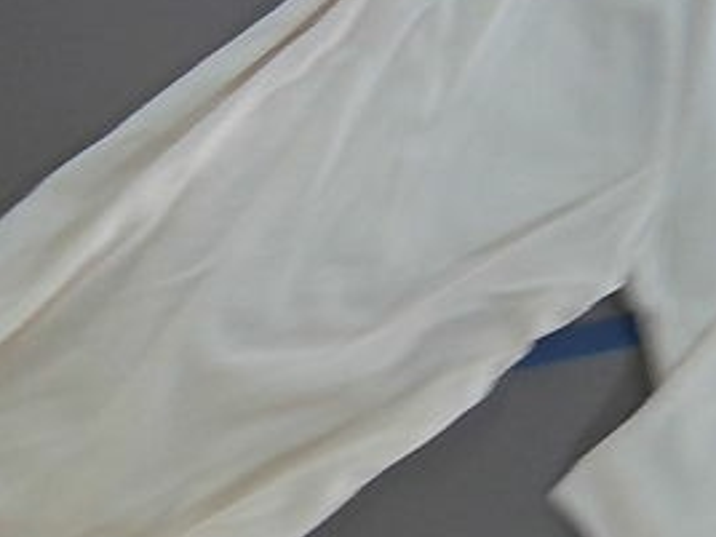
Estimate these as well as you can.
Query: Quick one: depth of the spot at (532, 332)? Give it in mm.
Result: about 375mm
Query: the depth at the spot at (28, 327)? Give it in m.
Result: about 0.326m
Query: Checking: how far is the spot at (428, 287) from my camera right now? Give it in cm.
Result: about 36.4cm
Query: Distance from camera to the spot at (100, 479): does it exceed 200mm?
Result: yes
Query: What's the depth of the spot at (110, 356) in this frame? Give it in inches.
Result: about 13.1in
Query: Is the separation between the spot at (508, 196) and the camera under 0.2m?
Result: no
